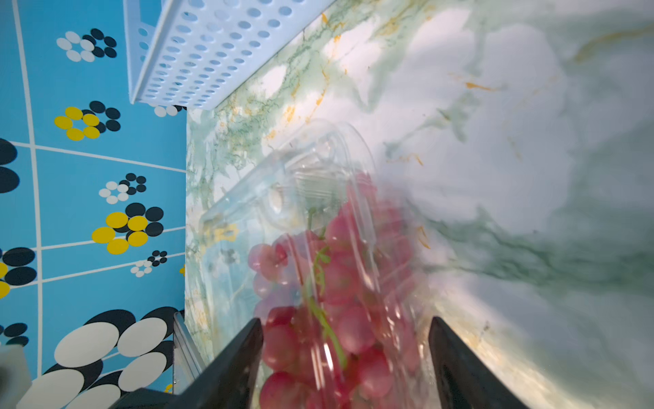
Relative to my fingers, the pale blue perforated basket at (211,53) is on my left.
The range from the camera to the pale blue perforated basket at (211,53) is 193 millimeters.
Aiming the end effector at the pale blue perforated basket at (211,53) requires, in the camera image, a move up.
